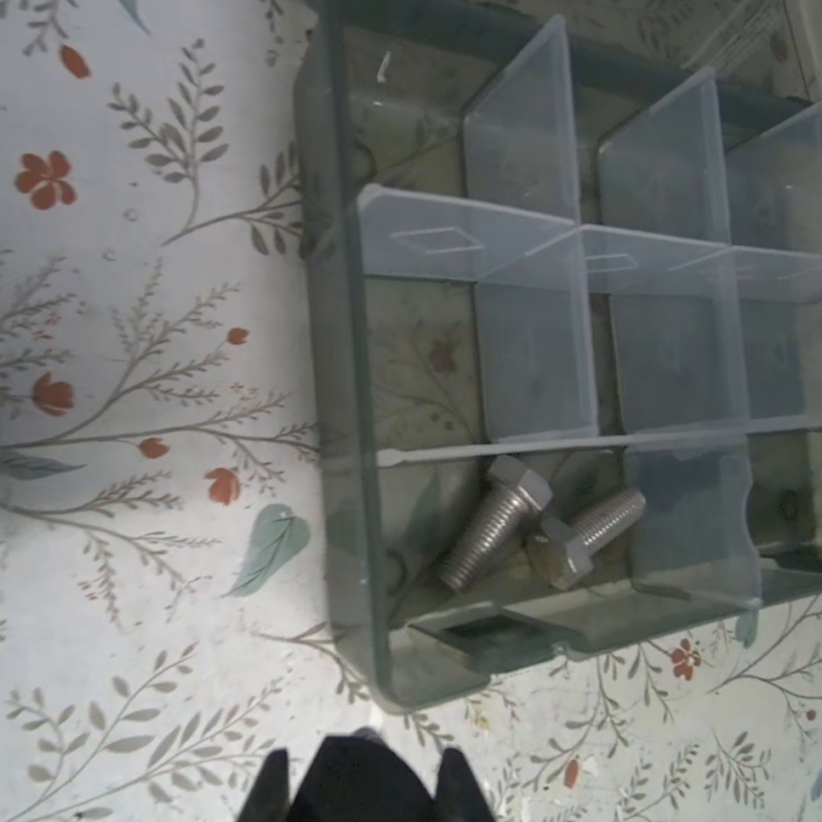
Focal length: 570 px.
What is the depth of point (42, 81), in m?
0.172
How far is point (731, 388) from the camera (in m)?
0.210
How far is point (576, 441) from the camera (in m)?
0.172
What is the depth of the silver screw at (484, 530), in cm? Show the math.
Physical size ≈ 5.0 cm
Opposite edges: (445, 585), (530, 468)
Apparent size = √((530 - 445)² + (585 - 468)²) = 145 px
Depth = focal length · physical size / apparent size = 570 · 5.0 / 145 = 19.7 cm
